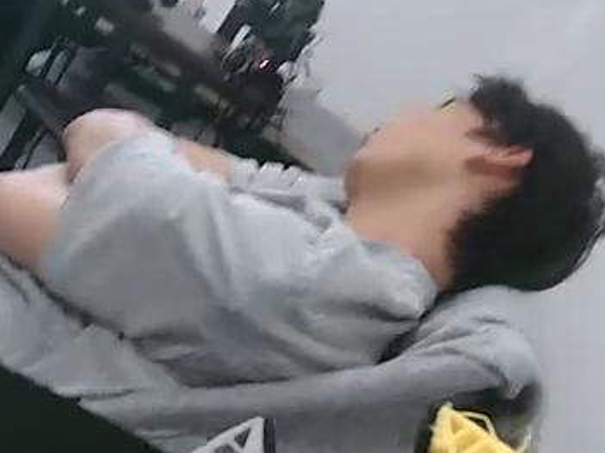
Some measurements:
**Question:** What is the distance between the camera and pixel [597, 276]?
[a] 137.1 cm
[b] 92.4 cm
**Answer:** a

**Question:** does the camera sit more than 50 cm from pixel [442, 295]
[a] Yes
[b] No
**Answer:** a

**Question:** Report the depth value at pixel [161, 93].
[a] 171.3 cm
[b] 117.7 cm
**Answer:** b

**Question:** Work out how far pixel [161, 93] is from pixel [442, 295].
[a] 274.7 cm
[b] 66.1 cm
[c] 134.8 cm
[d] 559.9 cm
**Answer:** b

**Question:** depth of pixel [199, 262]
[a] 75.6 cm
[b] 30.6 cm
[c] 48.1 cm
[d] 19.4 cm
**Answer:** c

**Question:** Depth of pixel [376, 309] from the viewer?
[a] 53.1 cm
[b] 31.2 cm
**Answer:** a

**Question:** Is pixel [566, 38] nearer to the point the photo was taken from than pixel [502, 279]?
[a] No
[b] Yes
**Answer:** a

